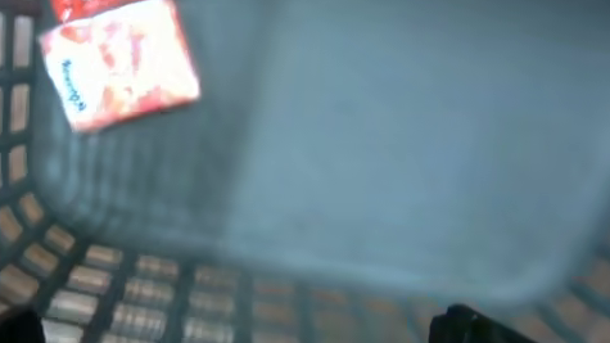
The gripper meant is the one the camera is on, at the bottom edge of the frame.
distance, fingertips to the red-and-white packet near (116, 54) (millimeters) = 169
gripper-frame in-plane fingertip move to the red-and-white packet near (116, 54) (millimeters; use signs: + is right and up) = -66, 35
